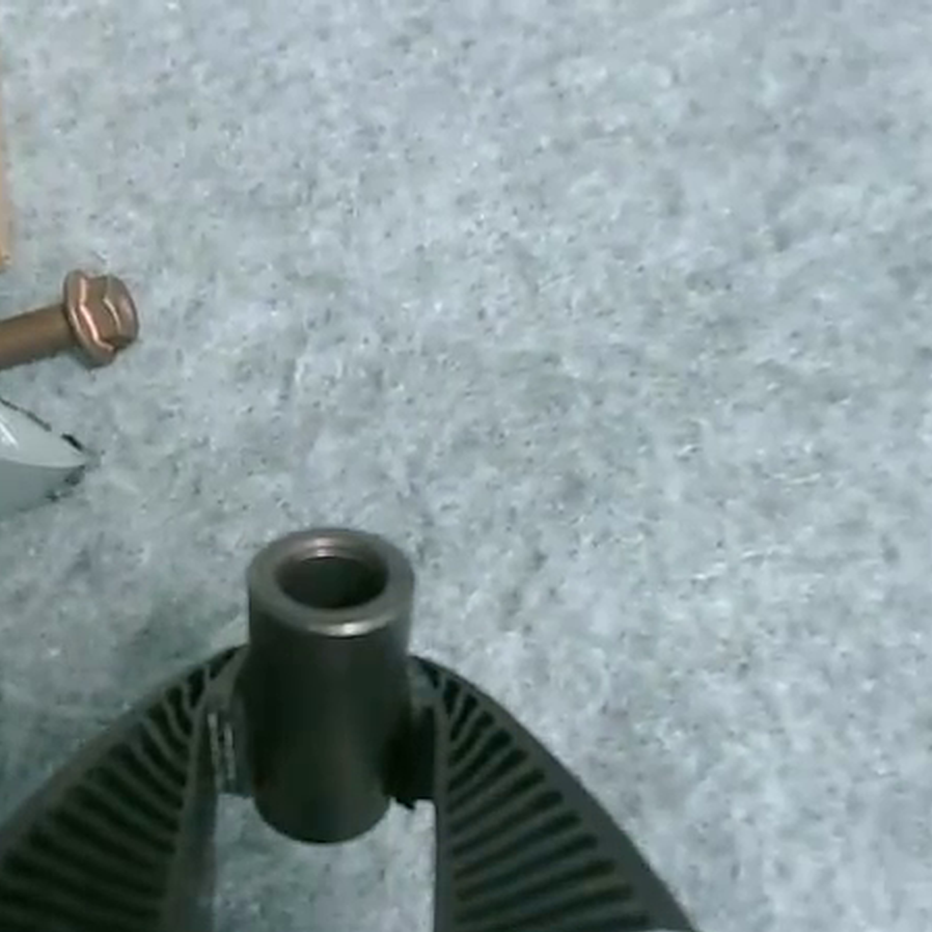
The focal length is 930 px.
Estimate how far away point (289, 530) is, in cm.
18.4
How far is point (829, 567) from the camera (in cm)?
16.6
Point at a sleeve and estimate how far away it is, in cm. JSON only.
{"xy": [326, 665], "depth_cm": 10.5}
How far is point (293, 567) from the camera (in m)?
0.116
